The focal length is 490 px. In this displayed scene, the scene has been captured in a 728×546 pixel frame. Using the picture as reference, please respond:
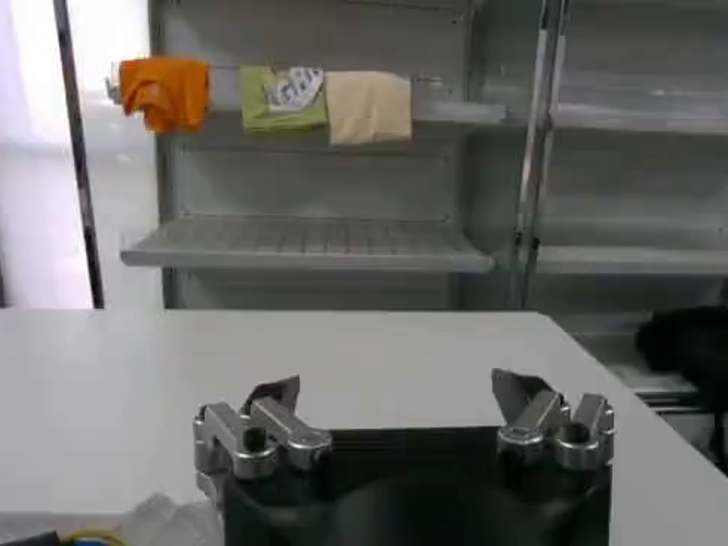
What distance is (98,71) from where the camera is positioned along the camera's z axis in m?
1.631

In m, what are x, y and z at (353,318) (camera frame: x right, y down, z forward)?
(-0.013, 0.062, 0.671)

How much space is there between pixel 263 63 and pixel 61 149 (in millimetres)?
792

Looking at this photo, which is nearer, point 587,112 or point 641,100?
point 587,112

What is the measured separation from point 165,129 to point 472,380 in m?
0.933

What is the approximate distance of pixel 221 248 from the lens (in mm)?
1242

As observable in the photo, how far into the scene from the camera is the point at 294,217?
5.137ft

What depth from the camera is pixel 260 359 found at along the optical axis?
21.50 inches

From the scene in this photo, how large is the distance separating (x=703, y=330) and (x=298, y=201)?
1250mm

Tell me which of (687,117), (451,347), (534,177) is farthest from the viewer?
(687,117)

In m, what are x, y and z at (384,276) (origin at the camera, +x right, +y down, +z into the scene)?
(0.069, 0.012, 1.584)

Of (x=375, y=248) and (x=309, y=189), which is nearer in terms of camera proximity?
(x=375, y=248)

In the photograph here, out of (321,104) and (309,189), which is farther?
(309,189)

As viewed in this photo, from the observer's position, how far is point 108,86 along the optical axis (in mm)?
1146

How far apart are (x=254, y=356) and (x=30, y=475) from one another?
0.230m

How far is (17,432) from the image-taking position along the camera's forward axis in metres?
0.410

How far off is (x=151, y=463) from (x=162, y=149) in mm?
1300

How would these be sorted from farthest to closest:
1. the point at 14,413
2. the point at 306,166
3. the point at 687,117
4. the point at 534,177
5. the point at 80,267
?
the point at 80,267, the point at 306,166, the point at 687,117, the point at 534,177, the point at 14,413

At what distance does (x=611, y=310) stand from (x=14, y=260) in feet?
6.978

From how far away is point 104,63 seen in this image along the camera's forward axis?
1.621 m

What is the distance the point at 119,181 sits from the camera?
5.660ft

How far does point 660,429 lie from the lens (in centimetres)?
43.1

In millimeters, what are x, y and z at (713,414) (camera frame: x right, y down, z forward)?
(907, 366, 1210)
